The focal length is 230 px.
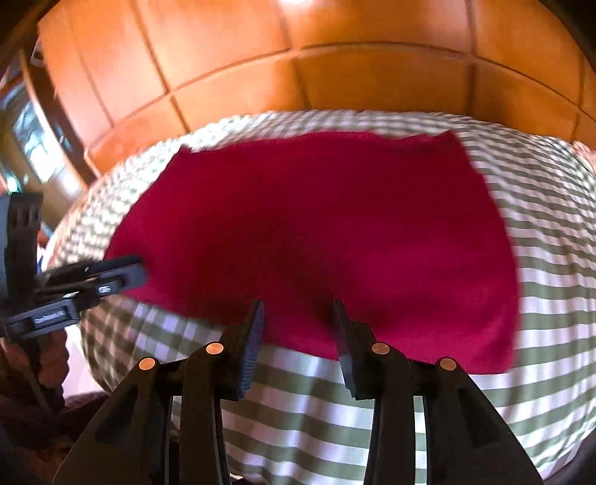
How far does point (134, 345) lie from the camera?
0.167m

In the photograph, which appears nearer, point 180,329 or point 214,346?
point 214,346

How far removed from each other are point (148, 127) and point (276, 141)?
63.6cm

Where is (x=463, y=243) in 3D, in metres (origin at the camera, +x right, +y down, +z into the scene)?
(0.132, -0.006, 0.153)

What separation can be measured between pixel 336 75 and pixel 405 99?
6.29 inches

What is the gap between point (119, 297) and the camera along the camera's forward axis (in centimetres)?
20.3

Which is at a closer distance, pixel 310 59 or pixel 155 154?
pixel 310 59

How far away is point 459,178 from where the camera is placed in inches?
7.66

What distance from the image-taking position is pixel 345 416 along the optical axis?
4.64 inches

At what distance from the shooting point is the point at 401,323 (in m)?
0.134

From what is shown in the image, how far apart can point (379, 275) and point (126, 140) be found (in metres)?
0.992

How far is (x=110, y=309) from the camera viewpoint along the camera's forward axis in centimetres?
19.5

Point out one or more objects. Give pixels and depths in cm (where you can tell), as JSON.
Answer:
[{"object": "green-and-white checked bedcover", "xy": [551, 261]}, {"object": "dark red garment", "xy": [317, 231], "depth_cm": 18.9}]

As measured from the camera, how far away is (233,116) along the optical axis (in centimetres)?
50.8

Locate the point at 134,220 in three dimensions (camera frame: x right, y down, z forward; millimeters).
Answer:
(-231, -42, 259)

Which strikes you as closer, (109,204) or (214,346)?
(214,346)

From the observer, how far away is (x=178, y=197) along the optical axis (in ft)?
0.857
